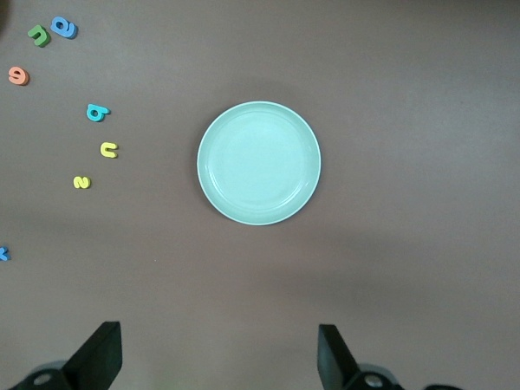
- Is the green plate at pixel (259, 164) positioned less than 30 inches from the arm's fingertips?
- yes
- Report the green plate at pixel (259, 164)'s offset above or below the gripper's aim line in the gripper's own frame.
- up 3.5 inches
